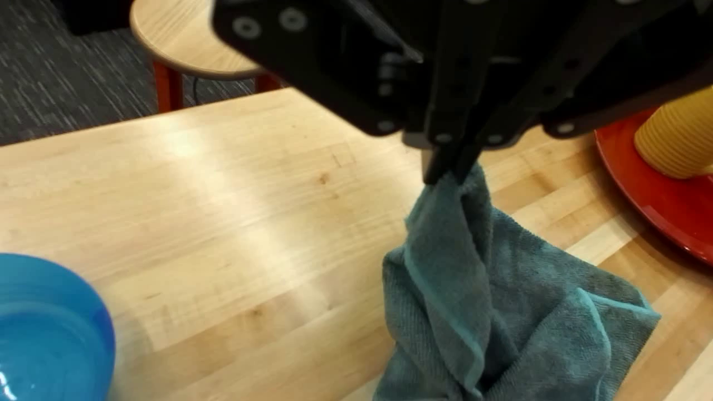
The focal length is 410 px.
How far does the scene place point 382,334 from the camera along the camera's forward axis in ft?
0.78

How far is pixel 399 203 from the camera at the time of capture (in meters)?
0.29
